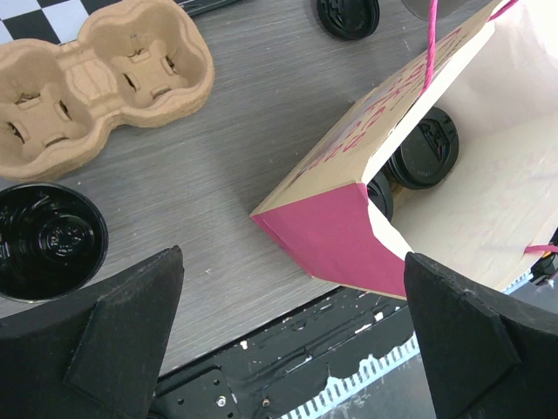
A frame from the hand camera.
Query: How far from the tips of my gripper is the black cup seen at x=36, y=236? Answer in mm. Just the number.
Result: 301
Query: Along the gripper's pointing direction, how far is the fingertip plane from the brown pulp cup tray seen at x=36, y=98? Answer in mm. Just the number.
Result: 217
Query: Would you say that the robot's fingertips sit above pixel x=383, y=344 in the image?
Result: yes
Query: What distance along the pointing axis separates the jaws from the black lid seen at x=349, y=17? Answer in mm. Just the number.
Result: 427
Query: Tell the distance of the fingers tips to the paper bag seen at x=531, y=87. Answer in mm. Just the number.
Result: 278
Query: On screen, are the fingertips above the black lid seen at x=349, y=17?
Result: no
